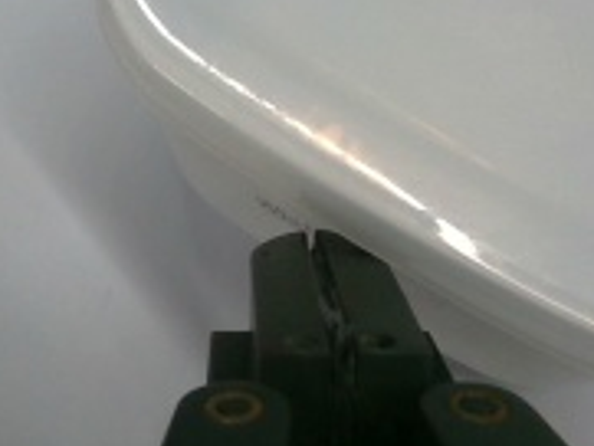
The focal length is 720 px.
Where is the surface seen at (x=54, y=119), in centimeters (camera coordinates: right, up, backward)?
(-5.6, 2.4, -16.2)

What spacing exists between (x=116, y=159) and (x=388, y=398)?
102mm

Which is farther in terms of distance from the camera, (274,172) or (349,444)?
(274,172)

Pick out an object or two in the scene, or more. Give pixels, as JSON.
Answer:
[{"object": "container", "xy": [543, 70]}]

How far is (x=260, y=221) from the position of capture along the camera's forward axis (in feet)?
0.493

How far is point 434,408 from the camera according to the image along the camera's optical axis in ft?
0.239

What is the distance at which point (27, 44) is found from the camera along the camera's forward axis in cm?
16.7

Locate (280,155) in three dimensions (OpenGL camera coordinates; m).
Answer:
(-0.003, 0.012, -0.130)

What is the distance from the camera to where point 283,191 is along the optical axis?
0.136m

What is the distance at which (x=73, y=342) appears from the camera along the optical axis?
148 mm

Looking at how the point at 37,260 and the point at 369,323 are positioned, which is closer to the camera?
the point at 369,323

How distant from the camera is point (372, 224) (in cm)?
13.0

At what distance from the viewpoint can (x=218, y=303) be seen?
0.152 meters

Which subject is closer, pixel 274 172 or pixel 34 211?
pixel 274 172

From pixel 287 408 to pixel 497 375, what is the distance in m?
0.091

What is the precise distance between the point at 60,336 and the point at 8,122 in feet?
0.169

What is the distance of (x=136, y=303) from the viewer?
151 millimetres

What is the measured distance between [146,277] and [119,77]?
48 mm
